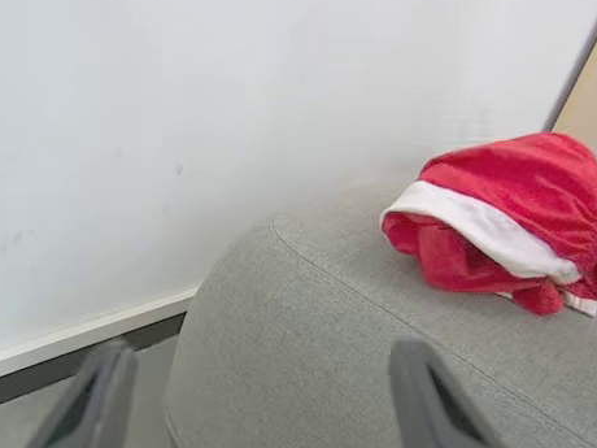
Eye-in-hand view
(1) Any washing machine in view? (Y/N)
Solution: N
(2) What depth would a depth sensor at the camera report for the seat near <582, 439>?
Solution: Approximately 37.3 centimeters
